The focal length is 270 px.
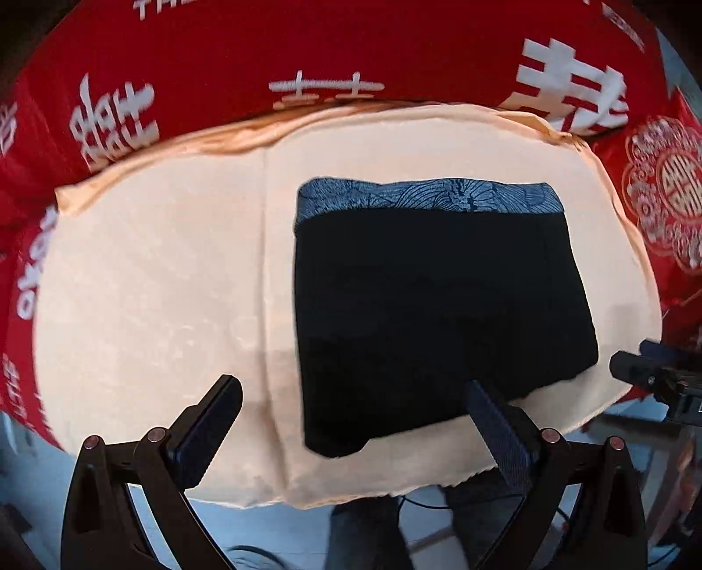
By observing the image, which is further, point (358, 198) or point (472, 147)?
point (472, 147)

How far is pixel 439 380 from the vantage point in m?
0.163

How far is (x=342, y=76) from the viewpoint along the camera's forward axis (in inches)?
9.51

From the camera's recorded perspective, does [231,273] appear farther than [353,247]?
Yes

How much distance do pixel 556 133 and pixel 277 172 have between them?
18.11 inches

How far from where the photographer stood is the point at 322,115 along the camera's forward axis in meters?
0.291

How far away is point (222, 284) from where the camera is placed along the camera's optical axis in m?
0.247

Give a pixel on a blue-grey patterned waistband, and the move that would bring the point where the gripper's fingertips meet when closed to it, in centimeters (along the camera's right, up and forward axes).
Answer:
(421,197), offset (5.1, 10.9, 5.6)

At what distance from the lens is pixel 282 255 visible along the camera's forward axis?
0.262 metres

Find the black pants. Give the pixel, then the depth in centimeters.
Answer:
(435, 307), 17.1 centimeters

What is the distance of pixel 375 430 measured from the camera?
15.9 centimetres

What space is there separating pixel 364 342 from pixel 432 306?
1.98 inches

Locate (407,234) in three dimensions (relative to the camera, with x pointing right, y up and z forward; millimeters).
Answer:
(37, 44, 179)

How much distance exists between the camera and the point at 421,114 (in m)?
0.297

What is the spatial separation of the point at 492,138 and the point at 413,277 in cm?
29.6

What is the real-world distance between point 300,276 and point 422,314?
8.3cm

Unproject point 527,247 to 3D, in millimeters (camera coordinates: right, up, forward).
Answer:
(142, 41, 185)

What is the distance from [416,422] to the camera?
0.161 m

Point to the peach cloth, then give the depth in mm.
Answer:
(154, 285), 234 mm

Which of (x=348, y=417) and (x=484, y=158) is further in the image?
(x=484, y=158)
